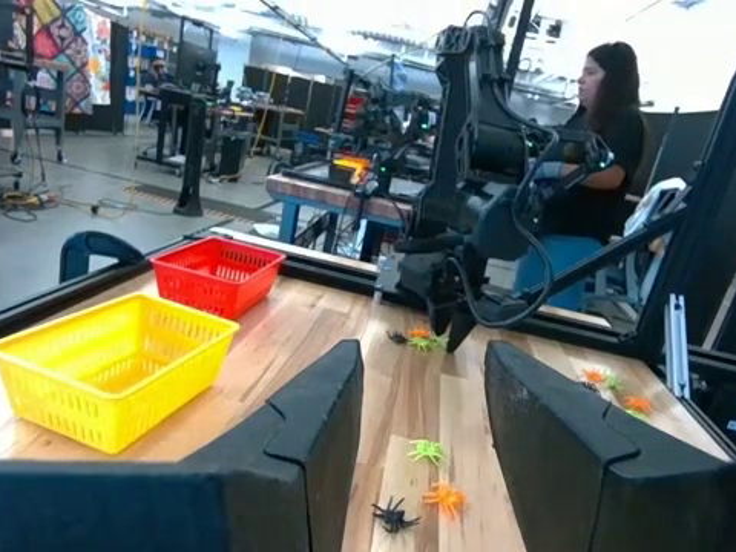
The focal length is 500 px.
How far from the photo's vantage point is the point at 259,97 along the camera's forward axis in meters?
4.780

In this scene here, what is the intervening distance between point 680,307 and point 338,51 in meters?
4.333

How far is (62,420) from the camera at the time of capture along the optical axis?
13.59 inches

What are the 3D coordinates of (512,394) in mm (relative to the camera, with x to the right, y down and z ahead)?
(26, 21, 87)

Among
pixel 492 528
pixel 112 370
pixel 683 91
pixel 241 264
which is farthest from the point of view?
pixel 683 91

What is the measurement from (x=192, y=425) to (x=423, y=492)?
18.9 centimetres

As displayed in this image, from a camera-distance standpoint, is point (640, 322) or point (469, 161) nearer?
point (469, 161)

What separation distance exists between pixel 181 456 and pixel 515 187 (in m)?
0.390

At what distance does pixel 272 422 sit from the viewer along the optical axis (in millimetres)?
68

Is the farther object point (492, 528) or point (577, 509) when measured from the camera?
point (492, 528)

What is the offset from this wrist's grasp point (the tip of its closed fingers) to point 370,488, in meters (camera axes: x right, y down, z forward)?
(-0.012, 0.138, 0.259)

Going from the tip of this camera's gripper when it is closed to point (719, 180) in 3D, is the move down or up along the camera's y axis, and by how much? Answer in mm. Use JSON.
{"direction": "up", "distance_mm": 151}

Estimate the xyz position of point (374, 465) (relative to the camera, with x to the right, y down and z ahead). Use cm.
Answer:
(0.6, 15.1, 39.5)

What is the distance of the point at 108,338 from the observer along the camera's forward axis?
442mm

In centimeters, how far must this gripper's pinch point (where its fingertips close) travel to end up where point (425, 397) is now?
42.0

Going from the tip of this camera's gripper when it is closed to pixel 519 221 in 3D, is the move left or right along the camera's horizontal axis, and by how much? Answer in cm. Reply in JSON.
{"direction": "right", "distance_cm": 13.6}

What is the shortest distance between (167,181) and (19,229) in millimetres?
2007

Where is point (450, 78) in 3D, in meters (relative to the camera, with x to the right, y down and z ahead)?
(0.115, -0.274, 0.689)

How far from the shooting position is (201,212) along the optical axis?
14.315 ft

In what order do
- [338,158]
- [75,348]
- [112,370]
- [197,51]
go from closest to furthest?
[75,348], [112,370], [338,158], [197,51]

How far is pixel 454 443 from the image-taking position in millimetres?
443

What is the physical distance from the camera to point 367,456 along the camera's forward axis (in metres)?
0.403

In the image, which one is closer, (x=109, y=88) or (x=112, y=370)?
(x=112, y=370)

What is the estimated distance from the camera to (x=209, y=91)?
467.6 centimetres

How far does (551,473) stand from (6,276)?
122.93 inches

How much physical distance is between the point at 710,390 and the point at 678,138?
11.503 ft

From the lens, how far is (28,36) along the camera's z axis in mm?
3616
